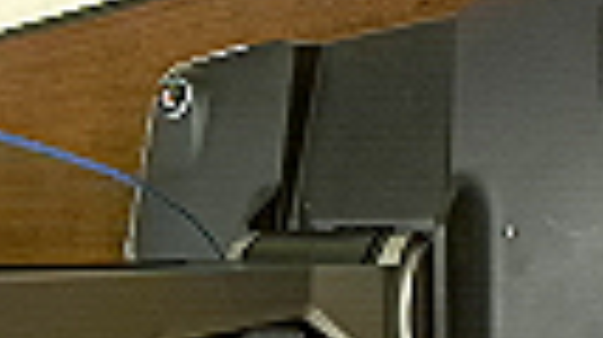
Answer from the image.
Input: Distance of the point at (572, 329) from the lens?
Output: 36.6 cm.
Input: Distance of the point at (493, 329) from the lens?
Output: 39.3 cm.
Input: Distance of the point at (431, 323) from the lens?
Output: 38.5 cm.
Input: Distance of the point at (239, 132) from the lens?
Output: 61.0 cm.
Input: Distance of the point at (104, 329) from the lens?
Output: 18.4 cm.
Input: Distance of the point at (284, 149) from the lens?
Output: 56.8 cm.
